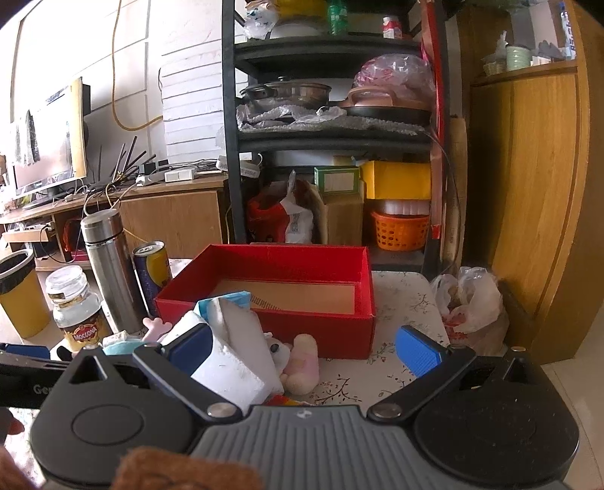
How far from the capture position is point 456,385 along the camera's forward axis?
0.066 m

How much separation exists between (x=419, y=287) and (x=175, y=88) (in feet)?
3.682

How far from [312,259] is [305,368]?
0.225 metres

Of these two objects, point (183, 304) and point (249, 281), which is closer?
point (183, 304)

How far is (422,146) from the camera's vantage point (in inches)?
24.56

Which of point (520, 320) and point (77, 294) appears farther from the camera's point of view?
point (520, 320)

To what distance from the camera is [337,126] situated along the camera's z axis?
0.628 meters

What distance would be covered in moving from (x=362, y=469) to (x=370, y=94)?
0.718 m

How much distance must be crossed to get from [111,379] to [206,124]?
3.645ft

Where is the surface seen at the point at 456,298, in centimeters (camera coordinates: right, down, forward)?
(40.0, 9.7, 65.7)

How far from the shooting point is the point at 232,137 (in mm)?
666

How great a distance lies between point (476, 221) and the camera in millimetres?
873

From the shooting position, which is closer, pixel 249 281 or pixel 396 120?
pixel 249 281

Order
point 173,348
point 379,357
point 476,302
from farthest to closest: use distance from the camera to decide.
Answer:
point 476,302
point 379,357
point 173,348

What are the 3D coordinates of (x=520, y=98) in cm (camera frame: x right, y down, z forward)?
(59.0, -44.5, 49.6)

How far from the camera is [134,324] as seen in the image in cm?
36.6

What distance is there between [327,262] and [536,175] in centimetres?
58.8

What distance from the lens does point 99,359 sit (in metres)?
0.064

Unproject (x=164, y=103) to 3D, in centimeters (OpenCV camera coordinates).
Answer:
(-57.5, -65.4, 92.2)

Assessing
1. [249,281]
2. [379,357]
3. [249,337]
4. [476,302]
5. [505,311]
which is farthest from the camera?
[505,311]

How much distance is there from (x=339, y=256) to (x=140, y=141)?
3.716 feet

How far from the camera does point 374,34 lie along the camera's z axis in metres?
0.765

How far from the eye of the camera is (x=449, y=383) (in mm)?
64
